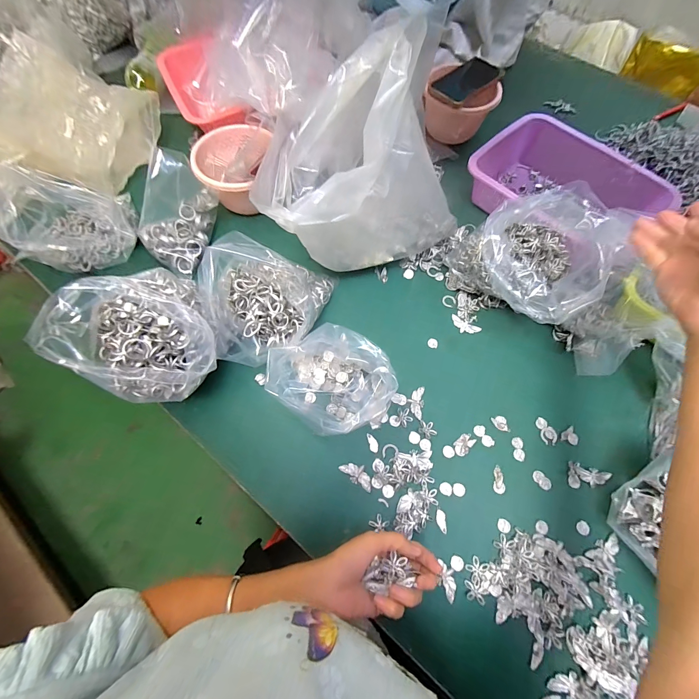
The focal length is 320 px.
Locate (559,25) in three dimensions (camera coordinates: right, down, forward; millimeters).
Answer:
(872, -1349, 1324)

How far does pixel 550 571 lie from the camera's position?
374 mm

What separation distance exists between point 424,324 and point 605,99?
80.2 centimetres

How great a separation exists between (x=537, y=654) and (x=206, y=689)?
1.165ft

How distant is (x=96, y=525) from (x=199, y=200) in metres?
1.029

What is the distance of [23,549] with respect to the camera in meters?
0.847

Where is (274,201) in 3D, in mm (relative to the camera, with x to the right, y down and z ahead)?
(-83, -164, 352)

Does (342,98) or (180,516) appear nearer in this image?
(342,98)

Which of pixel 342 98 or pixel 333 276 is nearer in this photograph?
pixel 342 98

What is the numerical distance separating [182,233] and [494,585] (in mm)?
663

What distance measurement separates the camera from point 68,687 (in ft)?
0.603

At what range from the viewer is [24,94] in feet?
1.925

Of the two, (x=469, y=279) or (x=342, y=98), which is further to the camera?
(x=469, y=279)

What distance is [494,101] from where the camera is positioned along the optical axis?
23.70 inches

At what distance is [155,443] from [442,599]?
3.510 ft

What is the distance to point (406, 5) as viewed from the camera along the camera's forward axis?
570 millimetres

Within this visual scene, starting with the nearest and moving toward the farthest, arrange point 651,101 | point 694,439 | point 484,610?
1. point 694,439
2. point 484,610
3. point 651,101

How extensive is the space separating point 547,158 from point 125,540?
147.9cm

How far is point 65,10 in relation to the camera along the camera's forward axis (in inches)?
26.35

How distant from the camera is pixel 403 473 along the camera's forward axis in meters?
0.410

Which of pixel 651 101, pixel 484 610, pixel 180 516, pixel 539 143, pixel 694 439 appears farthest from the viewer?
pixel 180 516

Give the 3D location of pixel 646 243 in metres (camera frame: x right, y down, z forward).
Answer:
(0.276, -0.098, 0.296)

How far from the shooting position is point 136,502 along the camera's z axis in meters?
1.023
